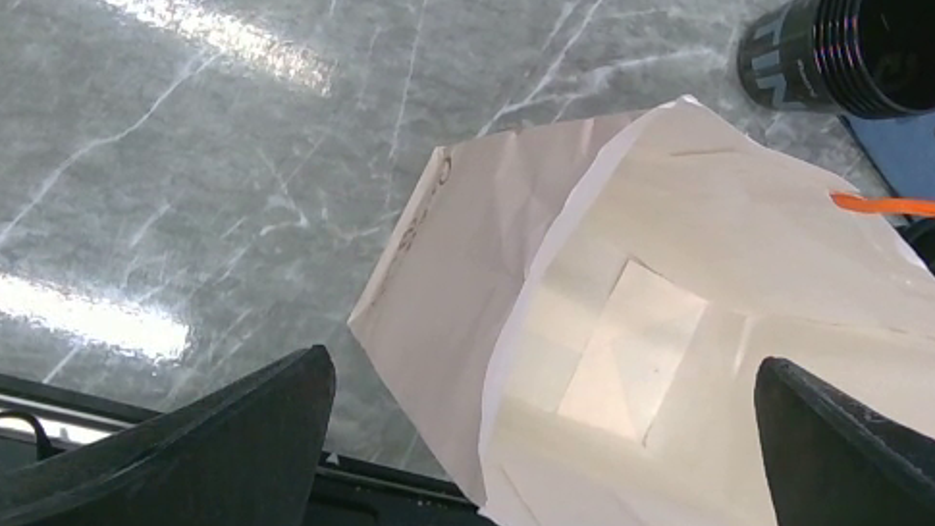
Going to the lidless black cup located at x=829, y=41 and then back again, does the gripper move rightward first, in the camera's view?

Yes

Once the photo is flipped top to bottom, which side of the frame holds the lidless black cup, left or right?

Right

